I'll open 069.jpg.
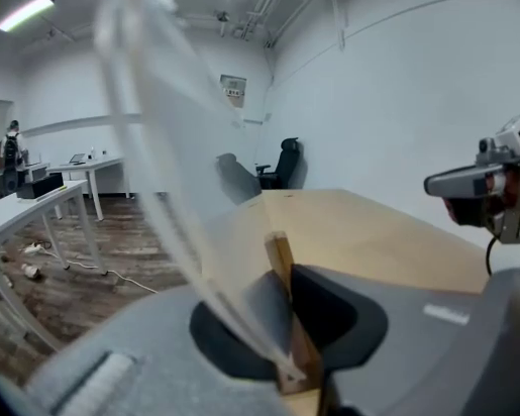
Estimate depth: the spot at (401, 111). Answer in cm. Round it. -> 55 cm.
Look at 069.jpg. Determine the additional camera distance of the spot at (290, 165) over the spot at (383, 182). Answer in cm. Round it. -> 80 cm.
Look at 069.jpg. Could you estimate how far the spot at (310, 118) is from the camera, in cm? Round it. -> 136 cm.
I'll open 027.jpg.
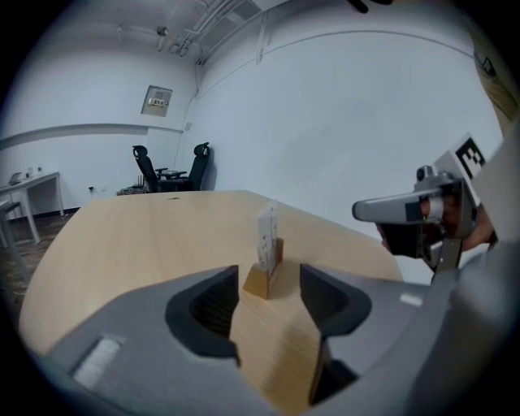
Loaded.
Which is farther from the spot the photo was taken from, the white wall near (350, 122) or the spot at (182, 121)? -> The spot at (182, 121).
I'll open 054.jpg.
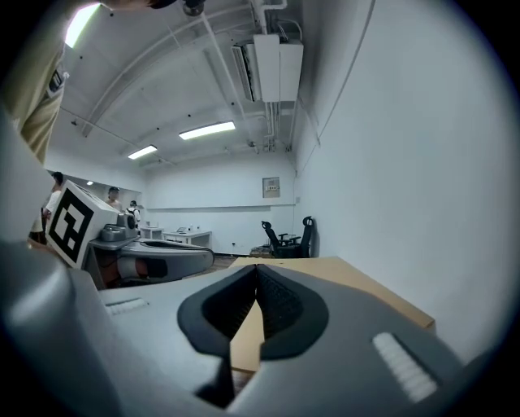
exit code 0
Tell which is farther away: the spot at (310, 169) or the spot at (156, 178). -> The spot at (156, 178).
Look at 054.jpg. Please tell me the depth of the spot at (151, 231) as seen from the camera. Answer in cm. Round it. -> 324 cm.
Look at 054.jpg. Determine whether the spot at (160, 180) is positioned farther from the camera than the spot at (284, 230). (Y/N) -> Y.
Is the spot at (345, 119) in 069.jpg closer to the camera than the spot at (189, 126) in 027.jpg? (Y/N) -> Y.
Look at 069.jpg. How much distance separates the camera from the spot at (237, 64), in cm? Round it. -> 190 cm.
